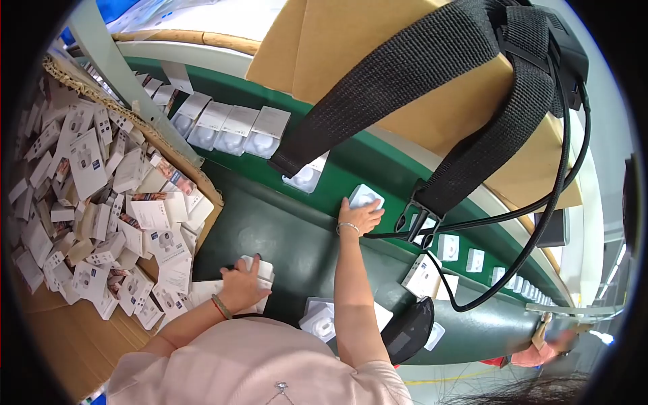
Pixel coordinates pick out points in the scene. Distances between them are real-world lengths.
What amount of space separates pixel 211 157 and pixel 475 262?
97.3 cm

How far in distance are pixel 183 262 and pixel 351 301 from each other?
0.38m

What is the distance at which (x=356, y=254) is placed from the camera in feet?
1.39

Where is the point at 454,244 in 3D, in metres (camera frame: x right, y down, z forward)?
(0.456, 0.140, 0.605)

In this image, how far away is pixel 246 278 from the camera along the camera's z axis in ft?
1.34

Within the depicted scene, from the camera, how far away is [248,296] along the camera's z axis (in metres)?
0.38

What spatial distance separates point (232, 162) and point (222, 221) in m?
0.16

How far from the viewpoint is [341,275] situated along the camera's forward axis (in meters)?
0.40

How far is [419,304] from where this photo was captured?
0.54 m

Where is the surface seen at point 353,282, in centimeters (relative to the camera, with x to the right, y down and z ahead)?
(6.0, 14.8, 37.2)

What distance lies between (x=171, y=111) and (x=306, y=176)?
20.17 inches

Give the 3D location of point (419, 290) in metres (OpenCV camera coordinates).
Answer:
(0.294, 0.262, 0.545)

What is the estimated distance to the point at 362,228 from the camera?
512 mm

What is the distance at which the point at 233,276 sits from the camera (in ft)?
1.27

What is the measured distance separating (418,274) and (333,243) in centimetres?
28.1

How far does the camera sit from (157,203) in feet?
1.12

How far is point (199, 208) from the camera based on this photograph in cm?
45.4
